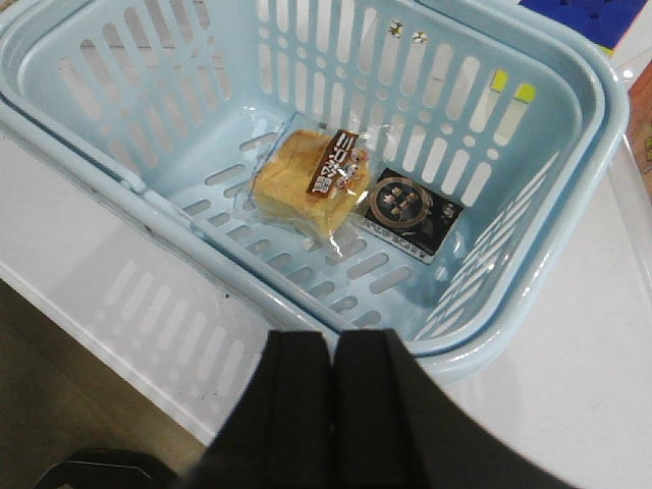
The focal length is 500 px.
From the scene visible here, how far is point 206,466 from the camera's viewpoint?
73mm

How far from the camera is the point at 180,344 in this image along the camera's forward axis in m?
0.388

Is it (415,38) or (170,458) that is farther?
(170,458)

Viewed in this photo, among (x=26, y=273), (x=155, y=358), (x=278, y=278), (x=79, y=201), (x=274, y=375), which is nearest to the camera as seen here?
(x=274, y=375)

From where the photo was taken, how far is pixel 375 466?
7.4 cm

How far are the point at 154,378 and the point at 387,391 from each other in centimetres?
32.6

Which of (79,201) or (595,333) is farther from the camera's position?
(79,201)

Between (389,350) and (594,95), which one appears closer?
(389,350)

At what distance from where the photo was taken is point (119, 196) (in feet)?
0.753

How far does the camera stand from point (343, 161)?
1.254 ft

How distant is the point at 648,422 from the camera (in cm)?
36.5

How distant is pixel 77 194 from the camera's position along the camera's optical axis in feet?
1.467

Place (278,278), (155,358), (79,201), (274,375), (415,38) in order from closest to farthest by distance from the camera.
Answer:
(274,375) → (278,278) → (415,38) → (155,358) → (79,201)

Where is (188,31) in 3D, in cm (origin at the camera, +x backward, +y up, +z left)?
(-38.5, 15.4, 10.2)

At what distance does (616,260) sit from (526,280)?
0.872 ft

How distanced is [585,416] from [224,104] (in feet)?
1.275

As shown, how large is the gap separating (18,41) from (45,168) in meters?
0.203

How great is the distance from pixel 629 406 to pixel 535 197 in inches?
8.69

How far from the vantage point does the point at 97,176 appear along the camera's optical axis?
0.235 metres

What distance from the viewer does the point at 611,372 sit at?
0.382 meters

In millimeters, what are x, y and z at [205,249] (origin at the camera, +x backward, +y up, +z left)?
(-218, -7, 51)

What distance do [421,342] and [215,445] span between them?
0.137 m

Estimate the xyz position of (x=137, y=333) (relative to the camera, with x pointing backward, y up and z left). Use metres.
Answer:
(-0.391, -0.078, 0.144)
